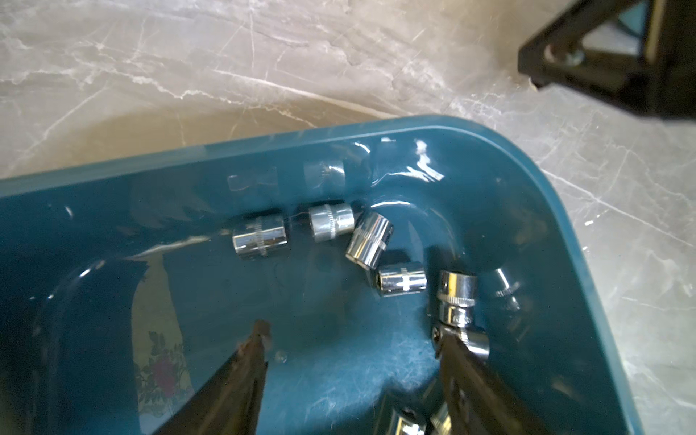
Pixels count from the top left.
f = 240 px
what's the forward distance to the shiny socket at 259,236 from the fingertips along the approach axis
about 39 millimetres
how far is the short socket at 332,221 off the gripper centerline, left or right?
9 millimetres left
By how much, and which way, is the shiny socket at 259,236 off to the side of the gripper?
44 millimetres left
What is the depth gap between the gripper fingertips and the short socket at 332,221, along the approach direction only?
about 48 millimetres
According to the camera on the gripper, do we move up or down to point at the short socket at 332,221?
up
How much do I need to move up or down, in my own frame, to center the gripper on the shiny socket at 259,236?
24 millimetres up
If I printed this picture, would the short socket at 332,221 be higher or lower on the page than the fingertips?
higher
